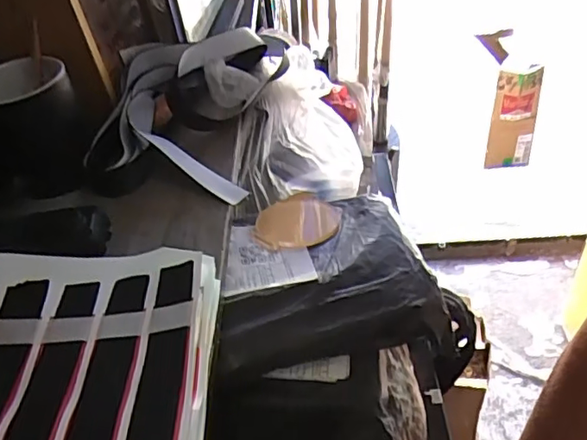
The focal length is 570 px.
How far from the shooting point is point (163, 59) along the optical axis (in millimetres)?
607

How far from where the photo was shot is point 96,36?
54.5cm

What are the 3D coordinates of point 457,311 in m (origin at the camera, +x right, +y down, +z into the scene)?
(0.200, 0.112, 0.687)

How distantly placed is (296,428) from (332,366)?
56 mm

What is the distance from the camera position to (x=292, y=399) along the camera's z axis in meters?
0.414

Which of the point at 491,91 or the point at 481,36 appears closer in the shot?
the point at 481,36

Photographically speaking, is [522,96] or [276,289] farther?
[522,96]

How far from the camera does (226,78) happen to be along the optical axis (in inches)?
23.34

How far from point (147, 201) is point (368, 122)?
645mm

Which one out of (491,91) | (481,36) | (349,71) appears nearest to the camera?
(349,71)

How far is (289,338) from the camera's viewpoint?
16.26 inches

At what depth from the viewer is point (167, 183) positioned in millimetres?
490

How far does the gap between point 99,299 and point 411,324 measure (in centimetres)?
22.7

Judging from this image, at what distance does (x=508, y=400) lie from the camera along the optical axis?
58.76 inches

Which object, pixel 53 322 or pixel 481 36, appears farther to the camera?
pixel 481 36

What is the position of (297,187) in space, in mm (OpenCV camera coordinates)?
(5, -38, 668)

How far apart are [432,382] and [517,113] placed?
86.52 inches

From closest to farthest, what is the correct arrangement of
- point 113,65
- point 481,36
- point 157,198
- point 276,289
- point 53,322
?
point 53,322 < point 276,289 < point 157,198 < point 113,65 < point 481,36

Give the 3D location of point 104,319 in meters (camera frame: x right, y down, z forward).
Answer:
(-0.122, 0.065, 0.368)

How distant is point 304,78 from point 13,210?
347 mm

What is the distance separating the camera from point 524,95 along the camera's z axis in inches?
98.65

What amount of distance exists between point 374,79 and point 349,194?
27.67 inches

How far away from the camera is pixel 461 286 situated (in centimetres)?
180.2
